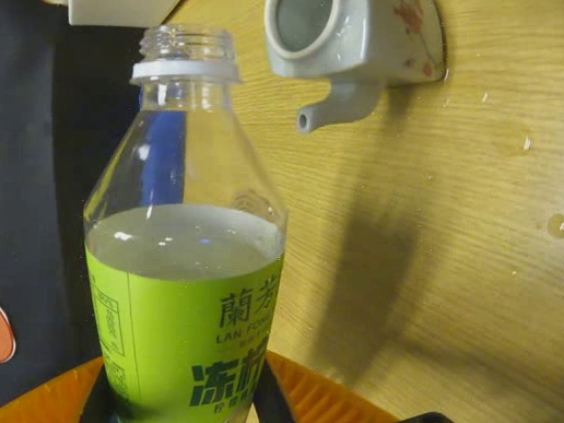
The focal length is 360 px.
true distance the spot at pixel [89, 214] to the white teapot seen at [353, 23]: 12.4 centimeters
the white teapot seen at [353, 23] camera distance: 11.6 centimeters
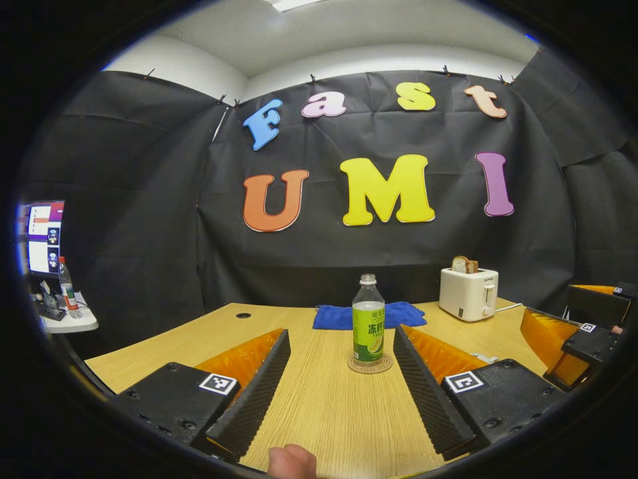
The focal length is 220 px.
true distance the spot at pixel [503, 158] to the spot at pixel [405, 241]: 59.5 centimeters
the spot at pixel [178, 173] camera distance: 75.9 centimeters
